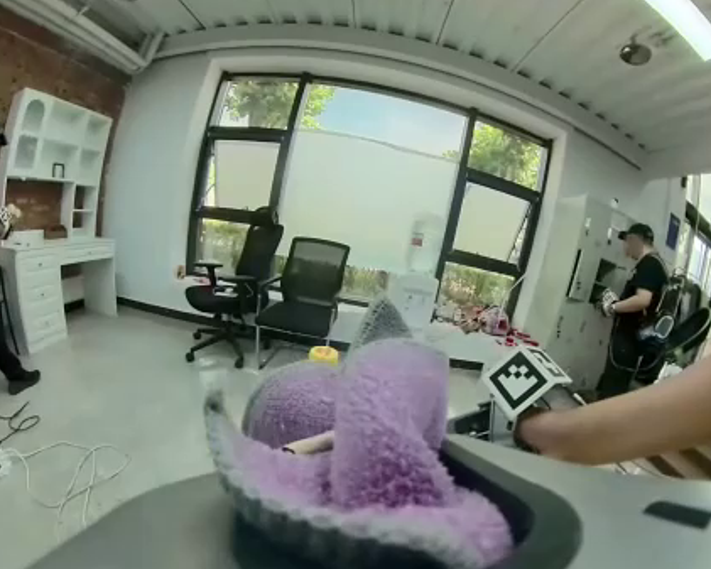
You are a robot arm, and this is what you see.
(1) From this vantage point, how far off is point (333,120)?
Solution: 2.36 m
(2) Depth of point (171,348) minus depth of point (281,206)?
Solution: -0.69 m
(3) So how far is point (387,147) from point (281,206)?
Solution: 1.19 m
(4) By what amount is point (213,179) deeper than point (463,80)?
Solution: 0.68 m
